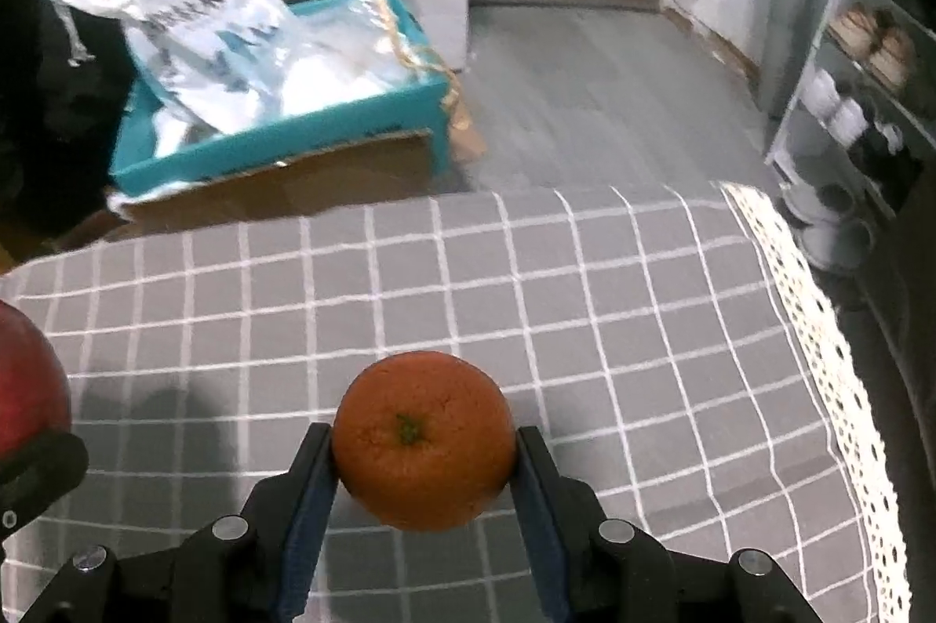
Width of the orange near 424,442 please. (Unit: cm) 4.0 centimetres
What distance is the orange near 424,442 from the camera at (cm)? 9.6 centimetres
